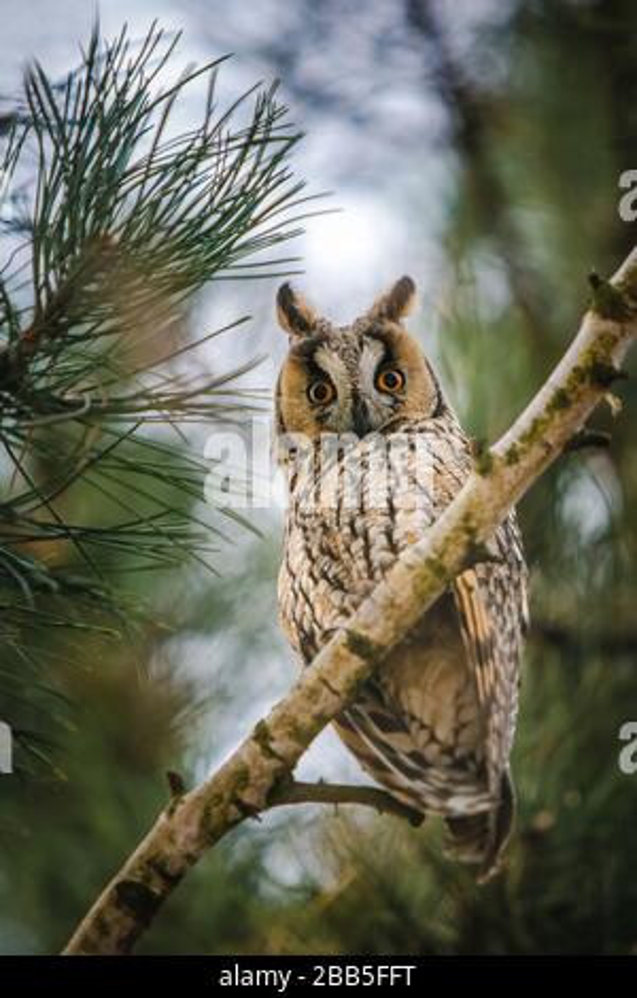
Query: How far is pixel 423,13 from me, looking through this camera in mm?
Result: about 1306 mm
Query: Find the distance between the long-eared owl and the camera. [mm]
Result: about 1093 mm
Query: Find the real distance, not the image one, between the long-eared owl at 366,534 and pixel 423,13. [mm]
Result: about 403 mm
